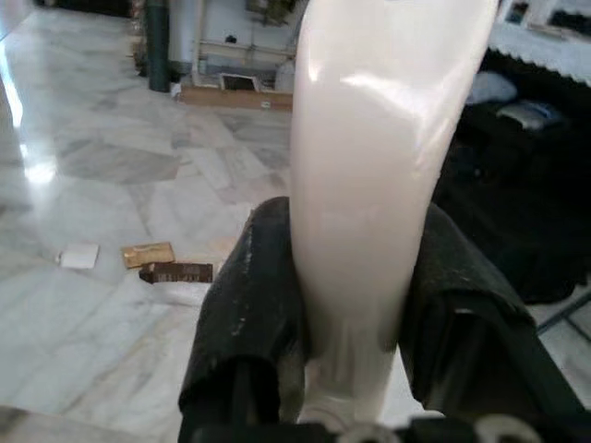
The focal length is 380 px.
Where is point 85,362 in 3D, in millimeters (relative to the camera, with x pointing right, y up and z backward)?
(-477, -329, -843)

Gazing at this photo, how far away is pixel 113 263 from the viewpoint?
3.534 ft

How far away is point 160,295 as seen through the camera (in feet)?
3.325

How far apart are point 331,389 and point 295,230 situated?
1.43 inches

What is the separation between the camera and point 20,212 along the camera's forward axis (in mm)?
1179

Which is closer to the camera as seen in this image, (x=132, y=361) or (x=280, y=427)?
(x=280, y=427)

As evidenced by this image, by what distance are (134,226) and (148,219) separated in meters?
0.057

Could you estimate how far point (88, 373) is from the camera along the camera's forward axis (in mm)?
827

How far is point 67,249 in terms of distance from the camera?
1086 mm

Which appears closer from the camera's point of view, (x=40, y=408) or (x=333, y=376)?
(x=333, y=376)

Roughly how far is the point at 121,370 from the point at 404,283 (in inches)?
37.18

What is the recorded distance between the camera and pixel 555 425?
6.9 centimetres

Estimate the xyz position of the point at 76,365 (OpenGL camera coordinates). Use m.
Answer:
(-0.494, -0.332, -0.836)

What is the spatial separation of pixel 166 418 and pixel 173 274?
0.367 m

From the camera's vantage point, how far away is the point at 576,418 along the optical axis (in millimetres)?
71

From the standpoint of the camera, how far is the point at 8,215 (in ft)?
3.811

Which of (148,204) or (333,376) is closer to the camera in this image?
(333,376)
